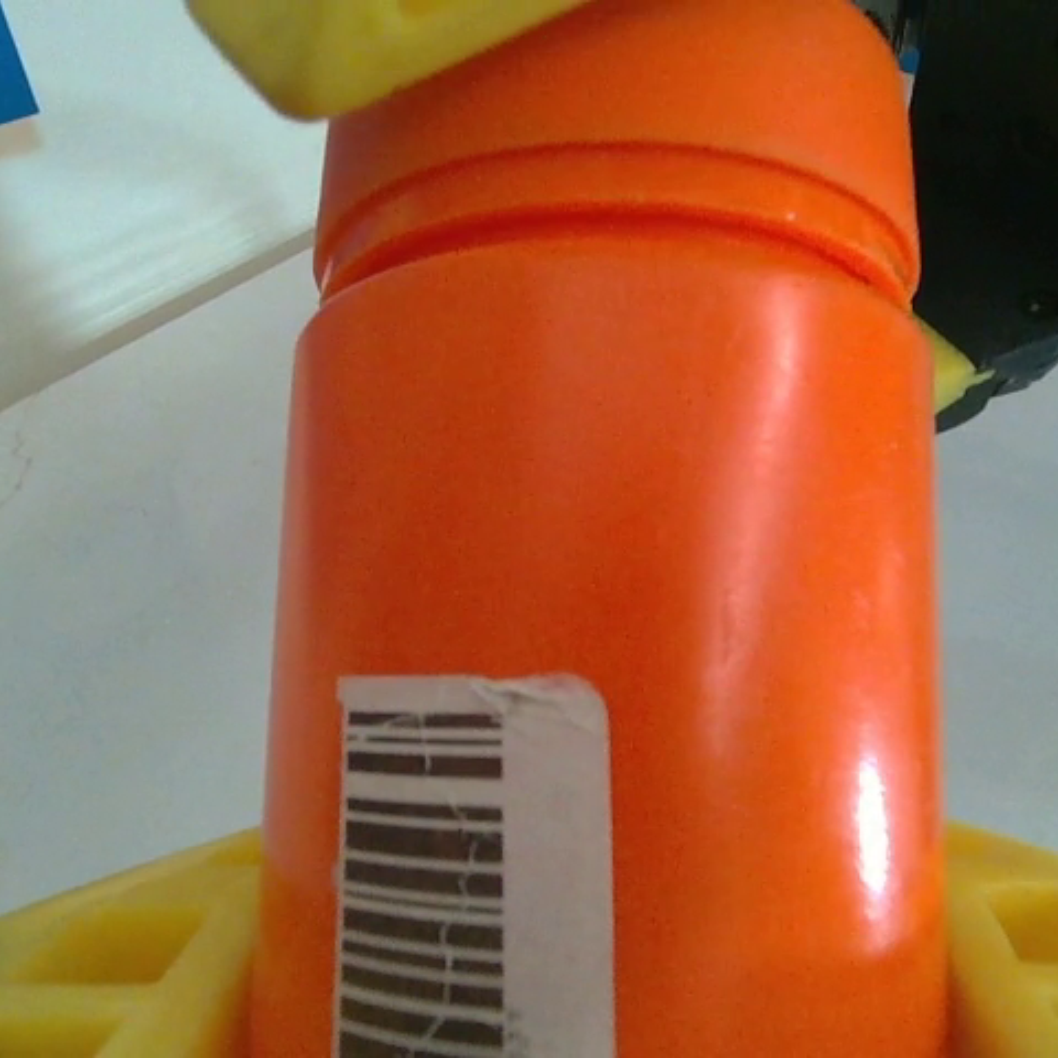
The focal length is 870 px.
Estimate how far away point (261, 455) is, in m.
0.458
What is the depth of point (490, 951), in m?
0.052
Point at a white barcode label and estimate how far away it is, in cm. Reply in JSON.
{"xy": [477, 781], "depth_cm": 5.3}
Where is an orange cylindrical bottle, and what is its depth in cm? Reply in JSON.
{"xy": [609, 441], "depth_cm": 5.3}
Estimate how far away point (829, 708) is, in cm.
5.5
